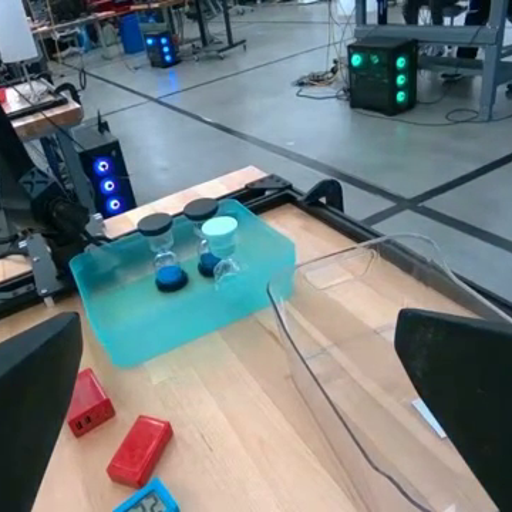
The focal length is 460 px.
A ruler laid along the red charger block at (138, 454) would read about 61 mm.
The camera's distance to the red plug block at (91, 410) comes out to 455 mm.
